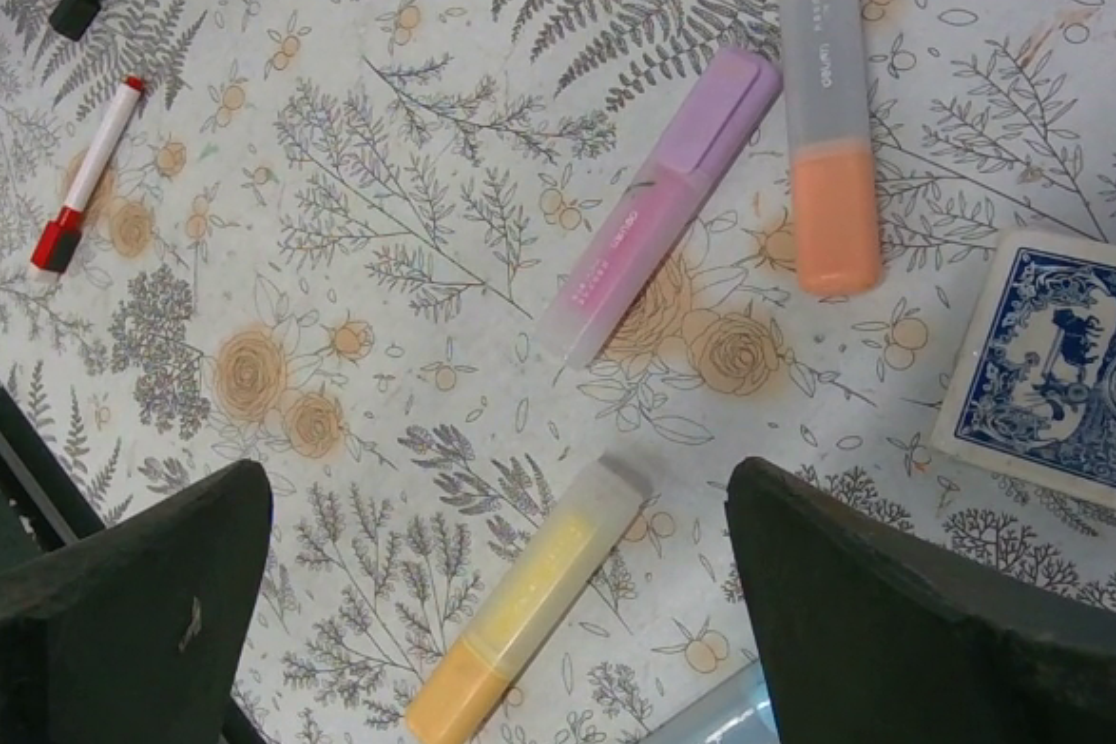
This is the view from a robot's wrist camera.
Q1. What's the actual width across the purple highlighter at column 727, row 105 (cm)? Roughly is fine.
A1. Somewhere near 2 centimetres.

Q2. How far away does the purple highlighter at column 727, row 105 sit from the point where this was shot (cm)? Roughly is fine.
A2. I'd estimate 26 centimetres.

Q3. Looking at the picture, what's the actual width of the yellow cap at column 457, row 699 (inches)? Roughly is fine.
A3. I'd estimate 1 inch.

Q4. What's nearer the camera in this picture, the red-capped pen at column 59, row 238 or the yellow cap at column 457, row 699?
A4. The yellow cap is in front.

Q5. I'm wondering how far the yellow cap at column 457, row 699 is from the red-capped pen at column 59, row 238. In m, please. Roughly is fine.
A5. It's about 0.30 metres.

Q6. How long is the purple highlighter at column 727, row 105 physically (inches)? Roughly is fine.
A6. Roughly 4 inches at its longest.

